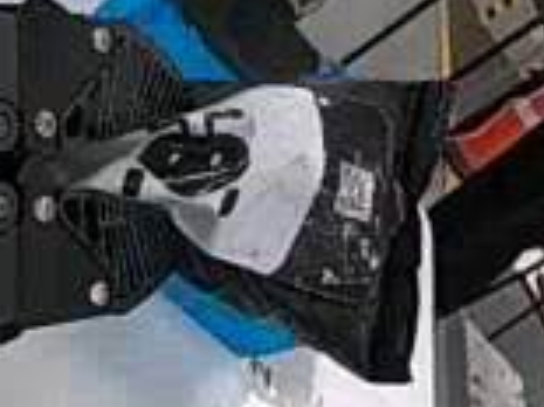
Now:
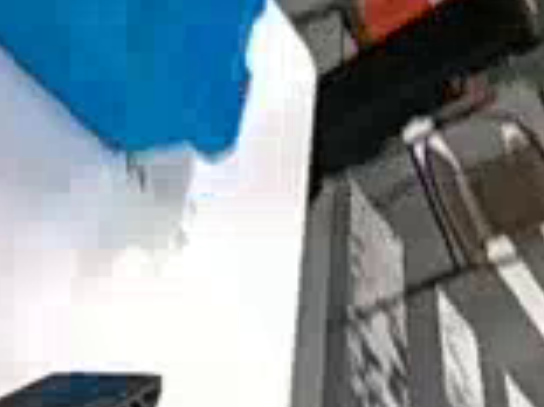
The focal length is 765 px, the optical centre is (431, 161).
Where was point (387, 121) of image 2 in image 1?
[497, 254]
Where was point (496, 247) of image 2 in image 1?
out of view
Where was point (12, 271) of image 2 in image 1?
out of view
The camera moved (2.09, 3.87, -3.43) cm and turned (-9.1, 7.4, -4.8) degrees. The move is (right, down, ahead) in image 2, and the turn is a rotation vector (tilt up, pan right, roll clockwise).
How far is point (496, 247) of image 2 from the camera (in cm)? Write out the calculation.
In image 1: out of view, so can't triangulate
Estimated depth ≈ 271.0 cm
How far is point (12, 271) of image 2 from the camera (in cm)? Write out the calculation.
In image 1: out of view, so can't triangulate
Estimated depth ≈ 39.0 cm
